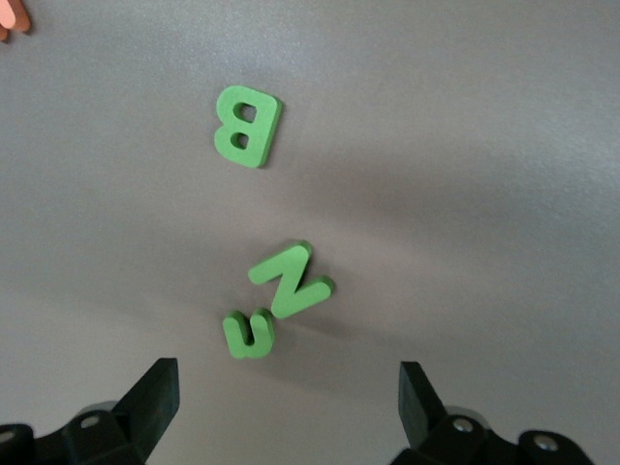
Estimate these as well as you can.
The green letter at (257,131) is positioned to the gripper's left.
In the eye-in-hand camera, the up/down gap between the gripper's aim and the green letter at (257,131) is 107 millimetres up.
